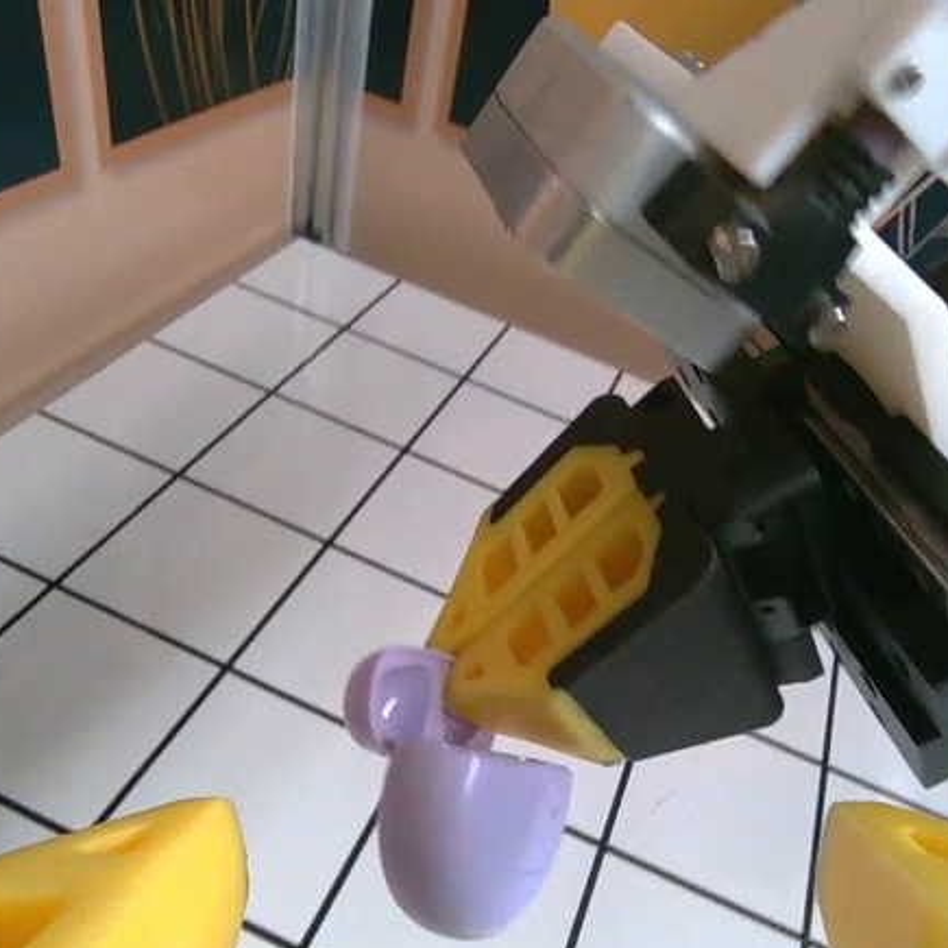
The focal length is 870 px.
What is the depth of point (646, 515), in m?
0.15
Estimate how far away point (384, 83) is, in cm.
70.0
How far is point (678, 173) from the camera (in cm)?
10.1
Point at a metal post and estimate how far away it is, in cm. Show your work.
Pixel: (319, 99)
Edges: (294, 122), (359, 125)
Apparent span = sqrt((359 - 294)**2 + (125 - 122)**2) = 65 px
Real span ~ 5.3 cm
Depth = focal length * real span / apparent span = 870 * 5.3 / 65 = 70.9 cm
